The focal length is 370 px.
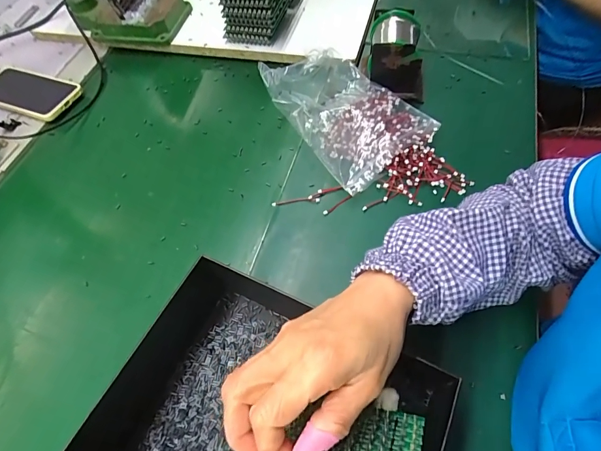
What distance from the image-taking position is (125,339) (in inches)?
15.87

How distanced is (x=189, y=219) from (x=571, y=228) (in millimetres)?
396

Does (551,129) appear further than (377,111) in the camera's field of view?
Yes

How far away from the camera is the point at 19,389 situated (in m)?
0.389

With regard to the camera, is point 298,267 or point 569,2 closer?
point 298,267

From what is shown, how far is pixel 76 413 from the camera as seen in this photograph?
37.3 cm

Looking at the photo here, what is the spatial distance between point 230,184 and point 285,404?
0.335 metres

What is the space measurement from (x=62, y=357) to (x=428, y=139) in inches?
18.99

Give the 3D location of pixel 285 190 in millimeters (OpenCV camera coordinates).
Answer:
(-19, -44, 466)

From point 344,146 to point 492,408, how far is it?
1.050 ft

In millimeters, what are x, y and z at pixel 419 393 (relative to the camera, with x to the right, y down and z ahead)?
(107, 152, 325)

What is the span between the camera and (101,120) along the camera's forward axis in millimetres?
574

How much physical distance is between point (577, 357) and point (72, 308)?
0.473 meters

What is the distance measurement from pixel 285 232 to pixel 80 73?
47.4 centimetres

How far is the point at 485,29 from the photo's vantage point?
2.073 ft

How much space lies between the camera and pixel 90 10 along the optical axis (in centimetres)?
63.4

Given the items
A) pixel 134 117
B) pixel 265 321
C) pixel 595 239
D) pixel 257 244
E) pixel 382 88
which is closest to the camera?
pixel 595 239

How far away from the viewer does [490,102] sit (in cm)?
50.7

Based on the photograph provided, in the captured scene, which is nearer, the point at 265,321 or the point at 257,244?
the point at 265,321

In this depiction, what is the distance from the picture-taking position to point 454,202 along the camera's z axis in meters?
0.421

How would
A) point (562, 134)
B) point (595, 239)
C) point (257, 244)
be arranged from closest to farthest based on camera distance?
point (595, 239)
point (257, 244)
point (562, 134)

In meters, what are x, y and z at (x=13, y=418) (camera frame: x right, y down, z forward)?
(-0.278, 0.188, 0.375)

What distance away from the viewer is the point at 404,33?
0.498m
